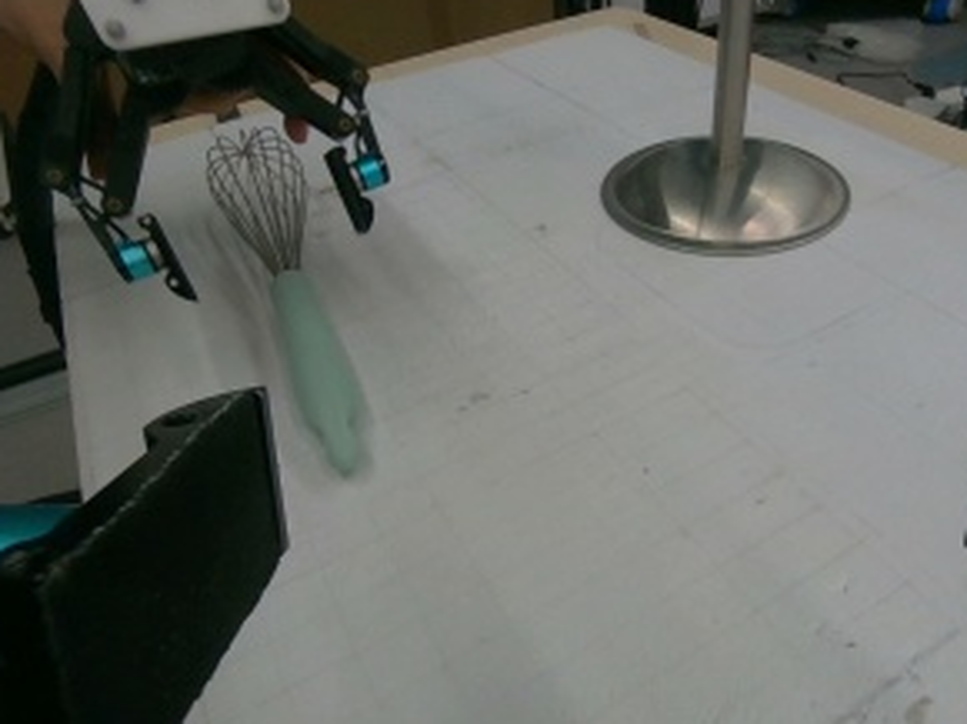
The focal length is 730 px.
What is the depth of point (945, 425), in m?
0.288
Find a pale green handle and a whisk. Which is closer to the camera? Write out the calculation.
Pale green handle: pixel (318, 358), depth: about 32.0 cm
Whisk: pixel (258, 188), depth: about 48.7 cm
Compare the depths: 32.0 < 48.7
Answer: pale green handle
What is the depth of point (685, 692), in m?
0.217
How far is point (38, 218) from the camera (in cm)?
48.7
